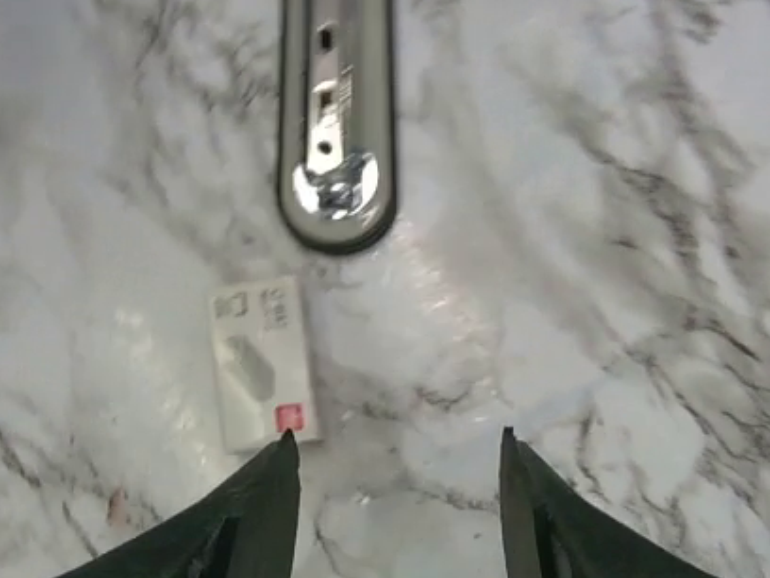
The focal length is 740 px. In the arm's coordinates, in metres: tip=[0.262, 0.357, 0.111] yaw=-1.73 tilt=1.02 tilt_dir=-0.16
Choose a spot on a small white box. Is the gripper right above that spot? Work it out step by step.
Small white box: pixel (261, 352)
Where the gripper would land: (412, 464)
Gap right in the image: about -0.051 m
Gap up in the image: about 0.037 m
Image right, in the arm's axes = (cos(yaw), sin(yaw)) = (cos(-1.73), sin(-1.73)) = (-0.159, -0.987)
Image up, in the arm's axes = (-sin(yaw), cos(yaw)) = (0.987, -0.159)
Move = gap right * image right + gap up * image up = -0.051 * (-0.159, -0.987) + 0.037 * (0.987, -0.159) = (0.045, 0.044) m
Goal = tip + move = (0.262, 0.357) + (0.045, 0.044) = (0.307, 0.401) m
Distance to move = sqrt(0.045^2 + 0.044^2) = 0.063 m
Lined up (within 0.02 m)? 0.063 >= 0.02, so no
